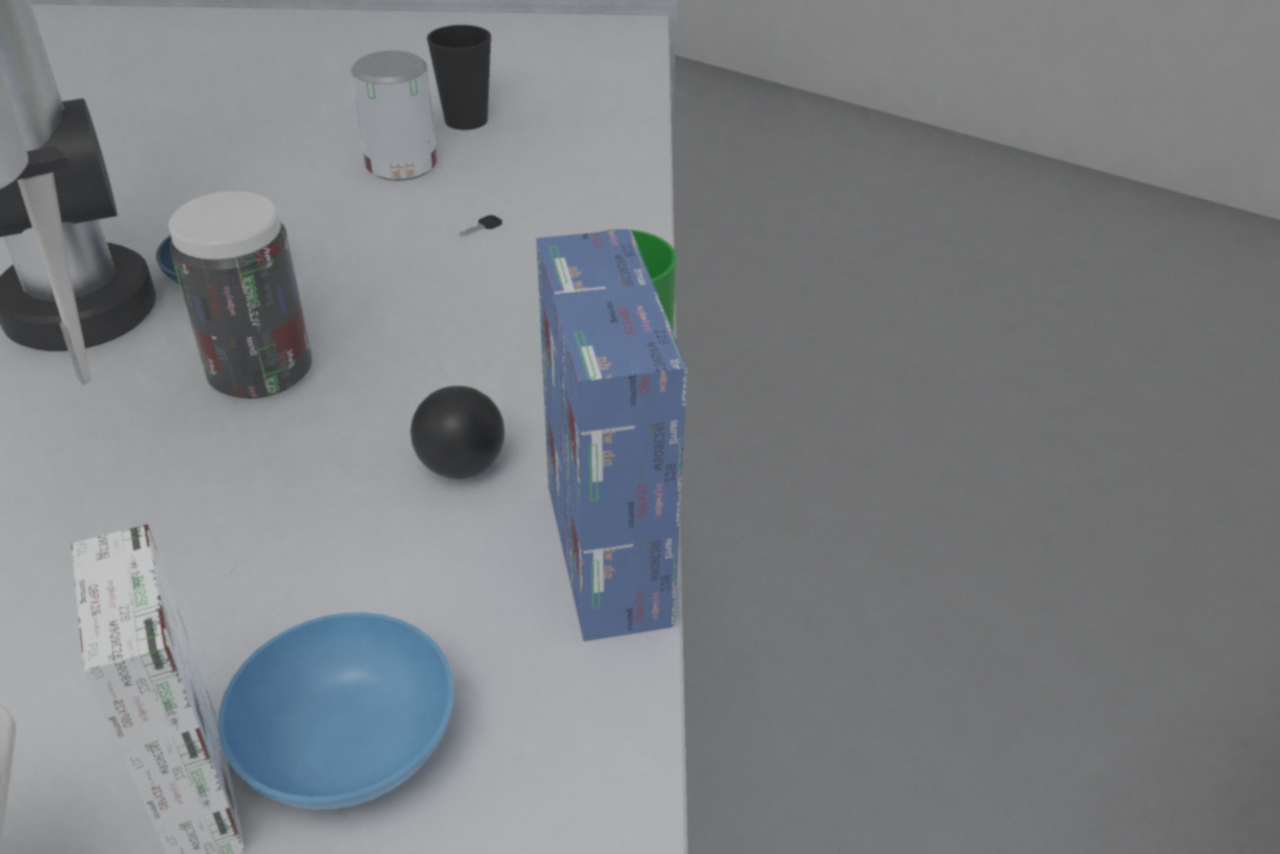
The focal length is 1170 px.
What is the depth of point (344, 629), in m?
0.707
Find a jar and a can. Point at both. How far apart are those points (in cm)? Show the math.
Jar: pixel (241, 293), depth ≈ 85.6 cm
Can: pixel (394, 114), depth ≈ 114.8 cm
Difference across the image ≈ 21.4 cm
Depth difference = 114.8 - 85.6 = 29.2 cm
Distance = sqrt(difference across the image^2 + depth difference^2) = sqrt(21.4^2 + 29.2^2) = 36.2 cm
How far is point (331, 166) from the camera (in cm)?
122.0
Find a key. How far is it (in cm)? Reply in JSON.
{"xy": [483, 224], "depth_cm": 112.8}
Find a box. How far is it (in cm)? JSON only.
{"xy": [612, 430], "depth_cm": 63.3}
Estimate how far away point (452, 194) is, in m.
1.178
